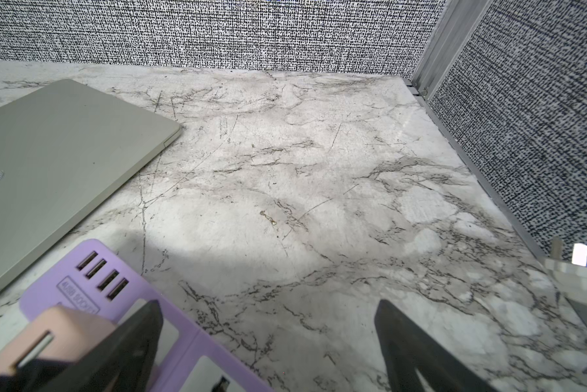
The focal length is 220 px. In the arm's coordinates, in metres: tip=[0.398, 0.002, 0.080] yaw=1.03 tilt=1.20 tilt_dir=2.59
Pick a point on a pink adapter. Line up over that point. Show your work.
Pink adapter: pixel (55, 336)
Where the gripper would land: (267, 345)
Error right in the picture ≈ -0.079 m
Error up in the picture ≈ -0.011 m (measured in the arm's xy plane; from this camera angle, the point appears above the landing spot)
Picture right, in the arm's axes = (cos(yaw), sin(yaw)) = (cos(1.03), sin(1.03)) = (0.515, 0.857)
Picture up, in the arm's axes = (-sin(yaw), cos(yaw)) = (-0.857, 0.515)
Move = error right × picture right + error up × picture up = -0.079 × (0.515, 0.857) + (-0.011) × (-0.857, 0.515) = (-0.031, -0.073) m
Target = tip + move = (0.398, 0.002) + (-0.031, -0.073) = (0.367, -0.071) m
Distance to move = √((-0.031)² + (-0.073)²) = 0.079 m
Already lined up (within 0.02 m)? 0.079 ≥ 0.02, so no
